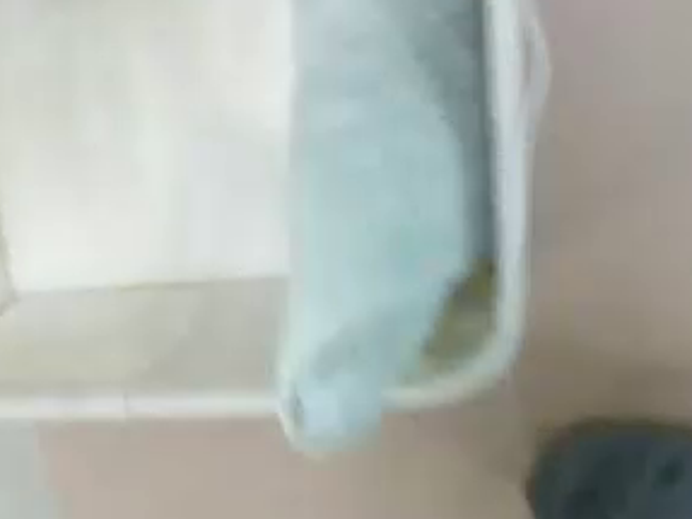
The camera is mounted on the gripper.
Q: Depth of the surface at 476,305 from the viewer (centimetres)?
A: 28.9cm.
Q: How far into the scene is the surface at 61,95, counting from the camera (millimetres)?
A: 420mm.
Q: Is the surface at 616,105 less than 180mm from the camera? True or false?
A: False.
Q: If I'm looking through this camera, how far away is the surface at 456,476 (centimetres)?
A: 44.2cm.
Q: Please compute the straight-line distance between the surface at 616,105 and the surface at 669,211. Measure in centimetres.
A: 5.6cm.
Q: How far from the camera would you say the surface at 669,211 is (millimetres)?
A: 388mm.
